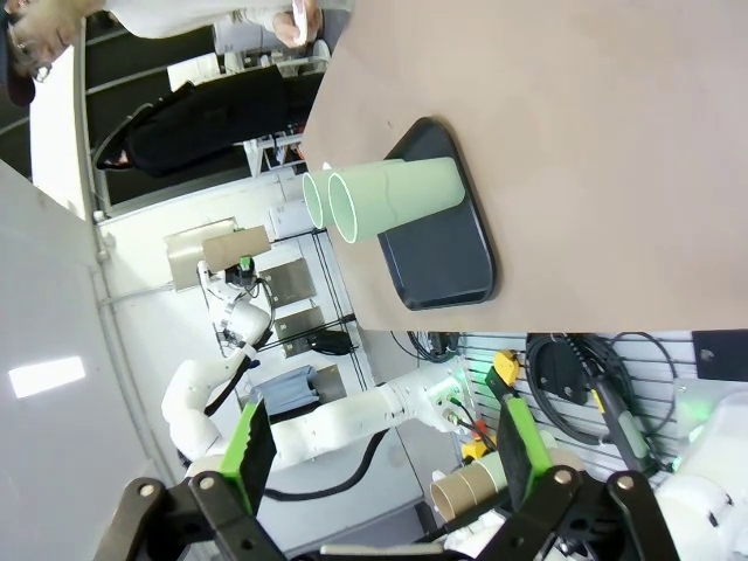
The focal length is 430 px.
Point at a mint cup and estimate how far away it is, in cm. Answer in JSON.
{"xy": [372, 199], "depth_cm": 46.9}
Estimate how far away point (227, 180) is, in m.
4.150
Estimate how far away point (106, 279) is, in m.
3.606
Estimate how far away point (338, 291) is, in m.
4.314
